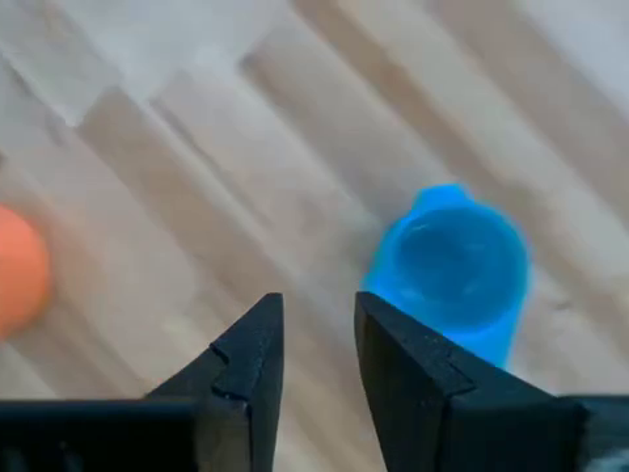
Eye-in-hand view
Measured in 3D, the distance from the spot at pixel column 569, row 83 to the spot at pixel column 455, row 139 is 5.8 cm.
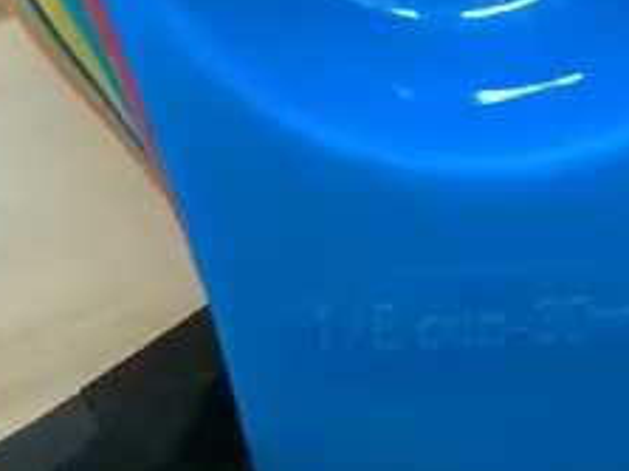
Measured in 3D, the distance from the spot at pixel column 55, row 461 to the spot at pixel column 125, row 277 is 8.3 cm.
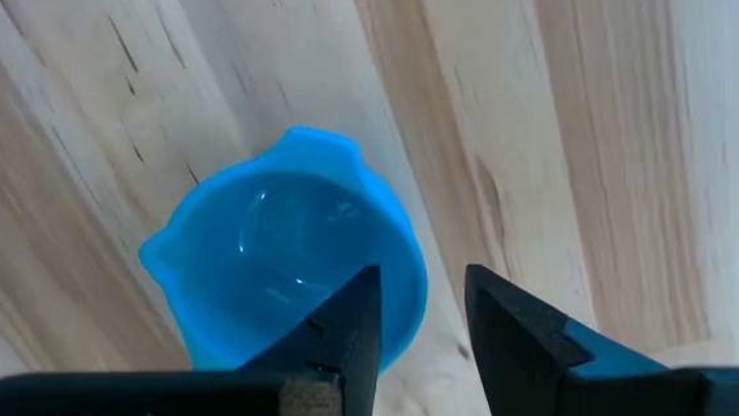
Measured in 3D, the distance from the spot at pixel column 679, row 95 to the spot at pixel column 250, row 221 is 12.8 cm.
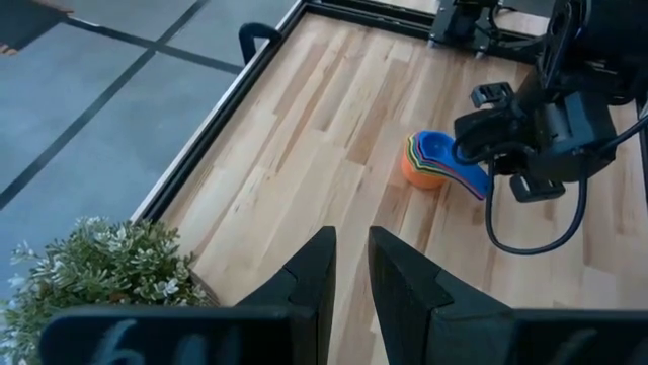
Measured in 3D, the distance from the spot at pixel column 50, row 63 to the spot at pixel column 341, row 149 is 227.9 cm.
